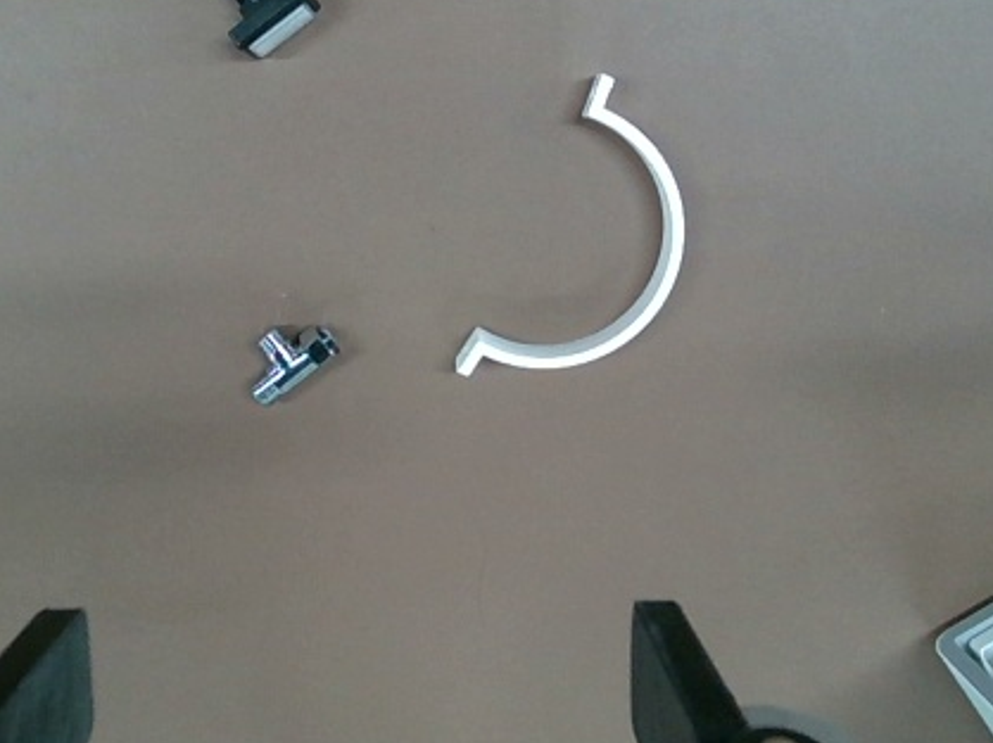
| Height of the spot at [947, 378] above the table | 0 cm |
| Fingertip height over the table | 40 cm |
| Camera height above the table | 55 cm |
